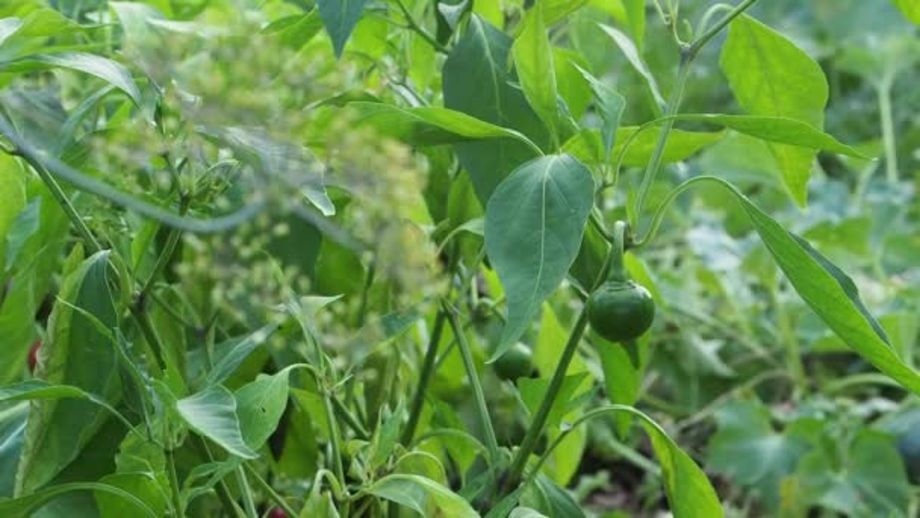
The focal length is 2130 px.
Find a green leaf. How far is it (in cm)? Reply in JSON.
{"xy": [77, 370], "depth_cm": 79.2}
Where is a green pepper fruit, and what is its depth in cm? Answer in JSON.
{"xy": [621, 311], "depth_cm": 78.2}
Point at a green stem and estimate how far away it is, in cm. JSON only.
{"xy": [550, 391], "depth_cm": 81.6}
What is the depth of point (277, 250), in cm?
84.9
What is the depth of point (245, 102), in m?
0.737
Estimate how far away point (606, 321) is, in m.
0.785
